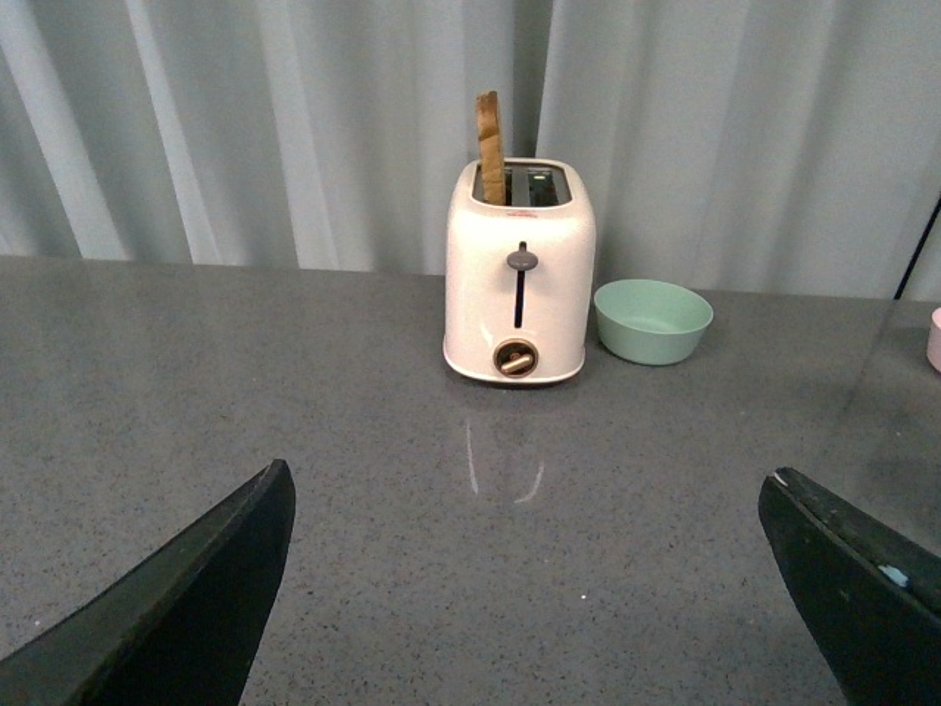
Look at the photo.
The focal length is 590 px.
Question: With the gripper opened to 20 cm, will the toaster fit between the fingers? (Y/N)
Answer: Y

Question: Could you tell me the width of the mint-green bowl? Tell me briefly.
Answer: A gripper closing on the mint-green bowl needs an opening of about 11 cm.

Question: If I'm looking through this camera, how far away is the toaster? Tell me briefly.
Answer: The estimated depth of the toaster from the camera is 46 cm.

